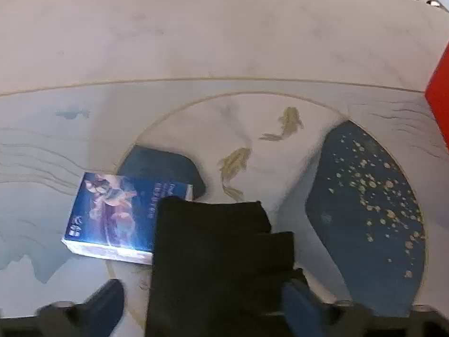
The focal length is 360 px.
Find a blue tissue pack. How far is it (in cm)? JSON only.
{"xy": [111, 224], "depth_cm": 21.4}
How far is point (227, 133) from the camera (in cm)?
29.2
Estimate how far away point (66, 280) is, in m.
0.222
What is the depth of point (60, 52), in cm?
36.0
